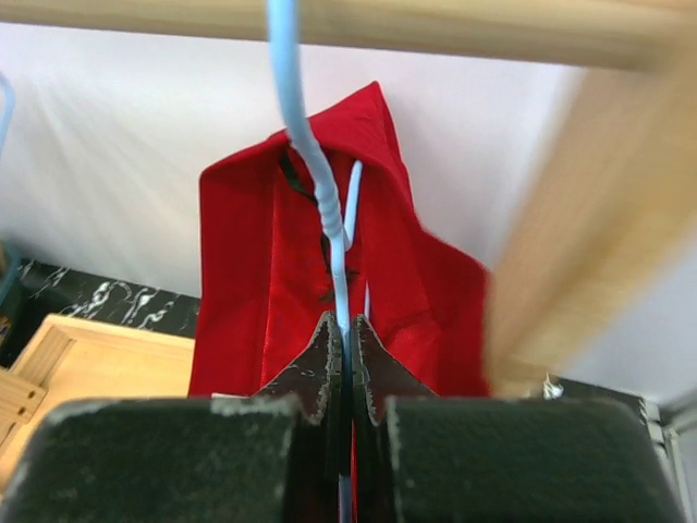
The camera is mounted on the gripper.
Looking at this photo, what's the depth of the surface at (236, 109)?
36.0 cm
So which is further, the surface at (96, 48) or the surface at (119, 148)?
the surface at (119, 148)
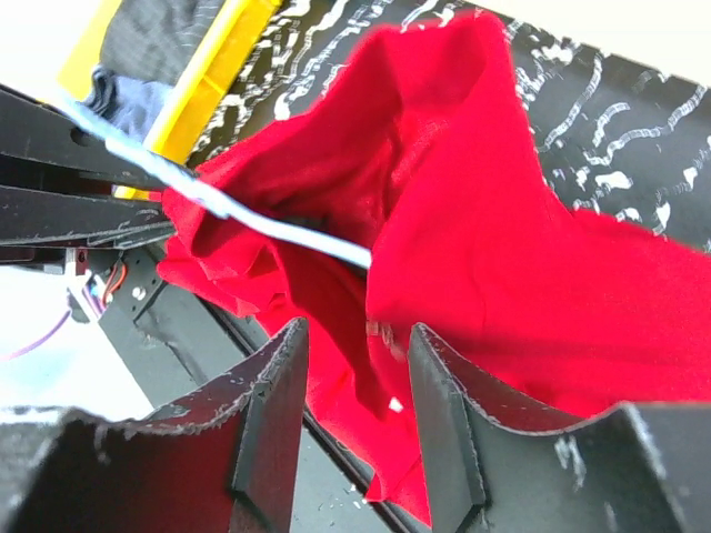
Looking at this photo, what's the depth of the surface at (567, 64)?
37.5 cm
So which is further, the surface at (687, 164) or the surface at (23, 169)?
the surface at (687, 164)
